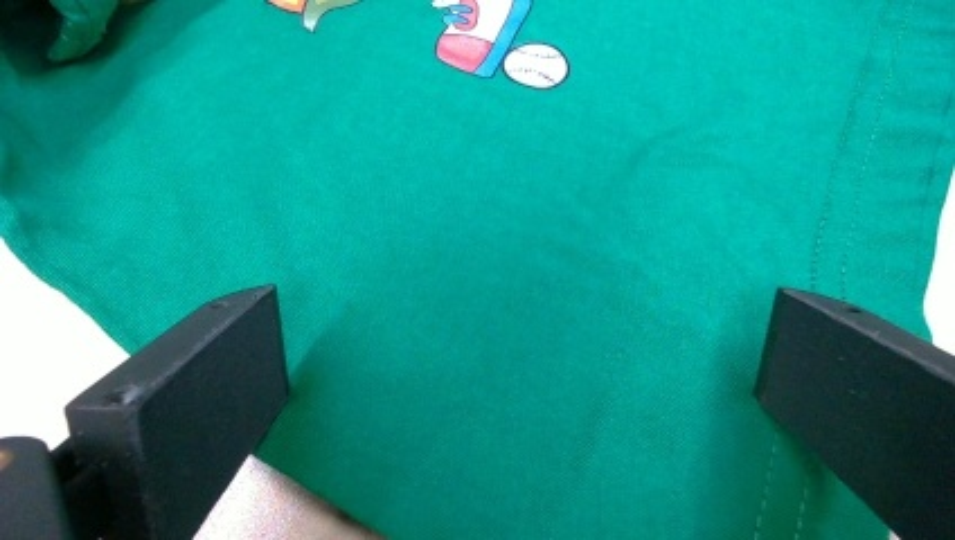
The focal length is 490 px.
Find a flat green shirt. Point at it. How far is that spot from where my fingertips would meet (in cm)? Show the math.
Where the fingertips would meet: at (519, 302), depth ≈ 11.4 cm
Flat green shirt: at (541, 280), depth ≈ 9.8 cm
Ahead = object depth - fingertip depth = 9.8 - 11.4 = -1.6 cm
Right of the fingertips ≈ 0.3 cm
Down from the fingertips ≈ -0.5 cm
Straight-line distance = sqrt(ahead^2 + right^2 + down^2) = sqrt((-1.6)^2 + 0.3^2 + (-0.5)^2) = 1.7 cm
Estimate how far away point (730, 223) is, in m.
0.104
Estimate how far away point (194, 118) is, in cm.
11.8
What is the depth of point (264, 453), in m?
0.083
